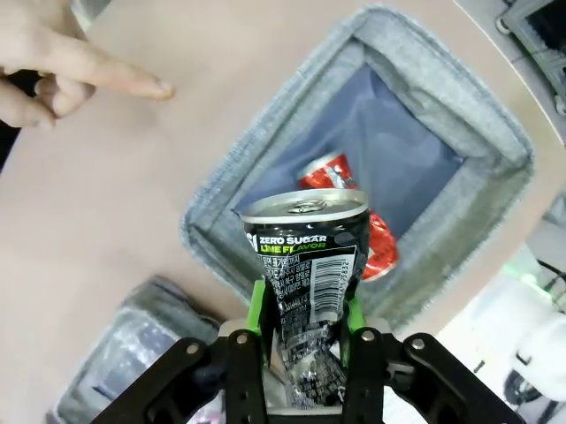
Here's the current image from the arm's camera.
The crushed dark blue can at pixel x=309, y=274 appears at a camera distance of 11.1 cm.
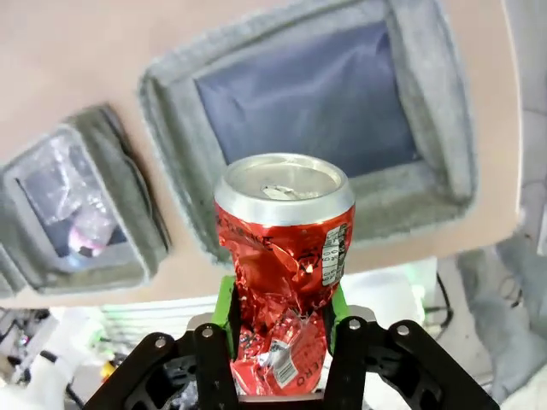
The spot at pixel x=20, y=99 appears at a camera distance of 33.6 cm.
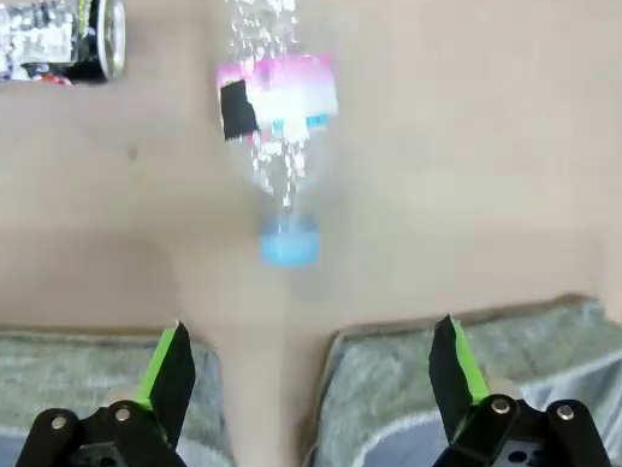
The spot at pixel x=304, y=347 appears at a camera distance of 28.7 cm.
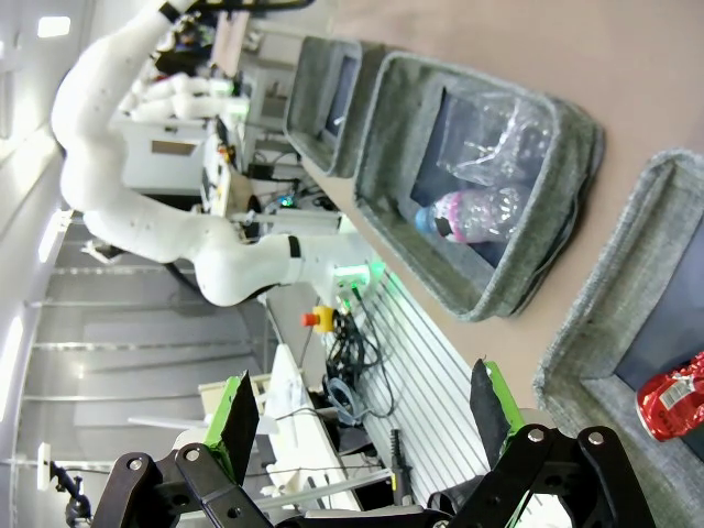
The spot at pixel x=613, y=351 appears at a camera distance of 29.1 cm.
